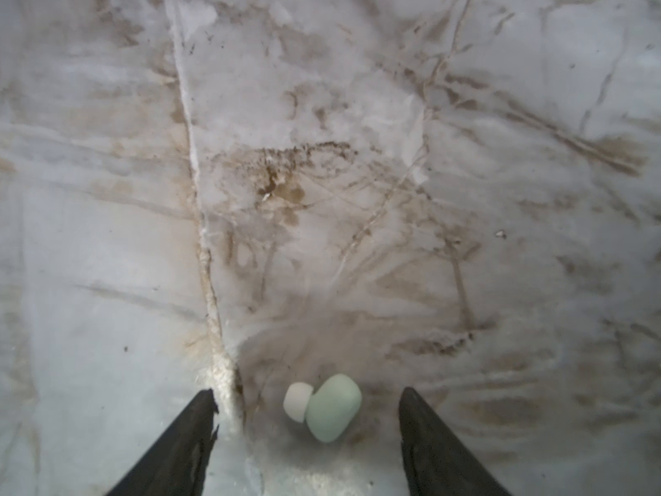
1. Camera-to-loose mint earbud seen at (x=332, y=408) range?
~0.095m
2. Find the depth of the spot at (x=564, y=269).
~0.111m
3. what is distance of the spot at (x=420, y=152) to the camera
~0.114m
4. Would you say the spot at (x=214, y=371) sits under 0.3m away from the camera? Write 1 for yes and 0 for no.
1
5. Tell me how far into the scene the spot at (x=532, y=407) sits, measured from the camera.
~0.108m
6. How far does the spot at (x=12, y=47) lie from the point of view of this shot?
~0.116m
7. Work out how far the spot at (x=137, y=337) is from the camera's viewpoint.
~0.108m
